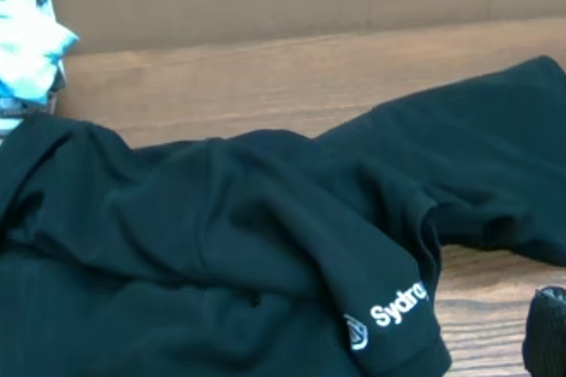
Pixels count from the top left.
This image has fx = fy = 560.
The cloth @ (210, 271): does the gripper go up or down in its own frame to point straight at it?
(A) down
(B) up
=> A
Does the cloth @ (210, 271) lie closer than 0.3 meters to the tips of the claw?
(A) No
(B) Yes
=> B
